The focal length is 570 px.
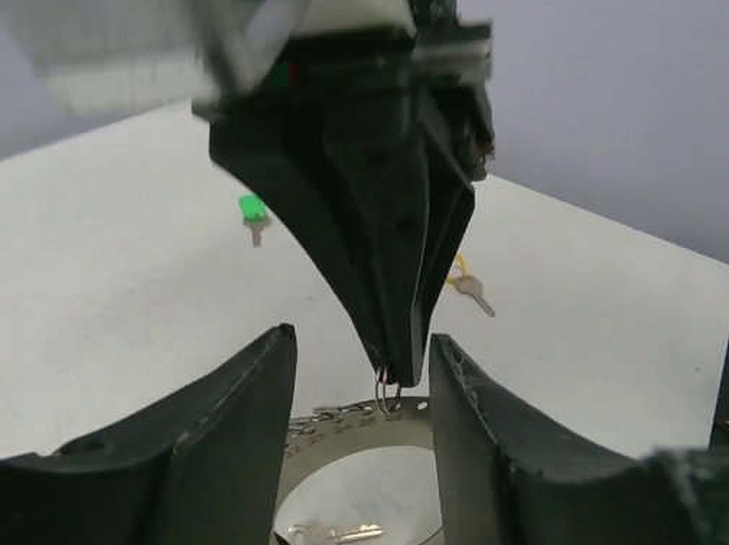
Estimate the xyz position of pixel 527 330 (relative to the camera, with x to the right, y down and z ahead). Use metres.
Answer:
(0.137, 0.049, 0.474)

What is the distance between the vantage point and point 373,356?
206 millimetres

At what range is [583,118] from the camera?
2.137 ft

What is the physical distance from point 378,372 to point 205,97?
5.41 inches

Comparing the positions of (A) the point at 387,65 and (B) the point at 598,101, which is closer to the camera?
(A) the point at 387,65

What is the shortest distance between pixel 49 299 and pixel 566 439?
0.46m

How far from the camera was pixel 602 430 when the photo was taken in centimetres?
39.7

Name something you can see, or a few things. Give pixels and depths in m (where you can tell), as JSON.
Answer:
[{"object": "white casing", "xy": [121, 12], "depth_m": 0.087}, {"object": "keyring", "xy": [335, 426]}]

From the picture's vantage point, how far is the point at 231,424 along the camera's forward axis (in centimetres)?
9.3

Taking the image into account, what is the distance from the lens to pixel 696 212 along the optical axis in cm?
63.0

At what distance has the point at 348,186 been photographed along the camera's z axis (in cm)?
15.7

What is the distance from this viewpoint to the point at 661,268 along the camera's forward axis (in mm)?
568

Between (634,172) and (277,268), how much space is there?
42.9 cm

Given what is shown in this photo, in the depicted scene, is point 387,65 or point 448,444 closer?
point 448,444

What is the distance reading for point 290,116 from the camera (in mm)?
147

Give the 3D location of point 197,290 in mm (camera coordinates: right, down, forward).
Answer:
(-138, 15, 473)

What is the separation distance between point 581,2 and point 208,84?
62.4cm
